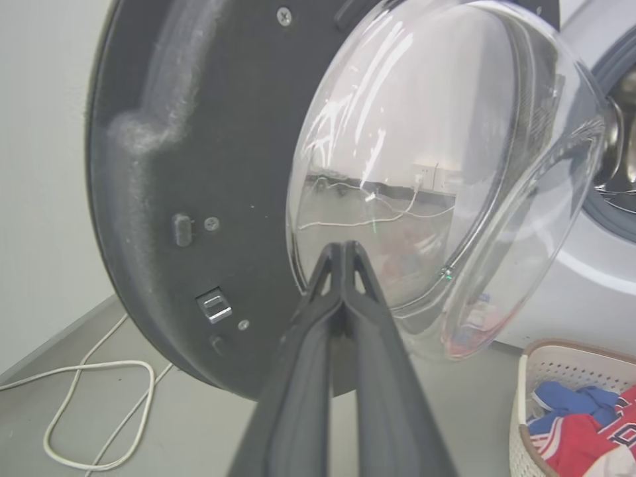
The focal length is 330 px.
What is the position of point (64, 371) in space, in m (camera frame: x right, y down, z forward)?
(-0.572, 0.302, 0.791)

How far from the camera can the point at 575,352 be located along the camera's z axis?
0.49m

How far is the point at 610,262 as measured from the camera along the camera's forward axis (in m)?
0.46

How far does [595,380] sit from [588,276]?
0.598ft

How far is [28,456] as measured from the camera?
630mm

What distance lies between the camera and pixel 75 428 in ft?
2.19

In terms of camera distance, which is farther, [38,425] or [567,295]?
[38,425]

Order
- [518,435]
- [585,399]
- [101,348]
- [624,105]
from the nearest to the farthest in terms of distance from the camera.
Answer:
[518,435] → [585,399] → [624,105] → [101,348]

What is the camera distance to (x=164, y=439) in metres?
0.63

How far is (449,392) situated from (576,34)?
0.61m

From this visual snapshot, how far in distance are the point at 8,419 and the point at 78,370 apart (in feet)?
0.47

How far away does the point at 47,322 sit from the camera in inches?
31.76

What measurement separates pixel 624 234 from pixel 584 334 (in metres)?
0.21

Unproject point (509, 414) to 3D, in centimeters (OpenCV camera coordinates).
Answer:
(34.4, 31.9, 55.1)

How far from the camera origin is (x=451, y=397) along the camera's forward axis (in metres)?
0.60

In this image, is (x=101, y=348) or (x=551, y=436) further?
(x=101, y=348)

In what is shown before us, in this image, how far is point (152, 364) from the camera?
0.77 metres

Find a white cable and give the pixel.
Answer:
(102, 398)
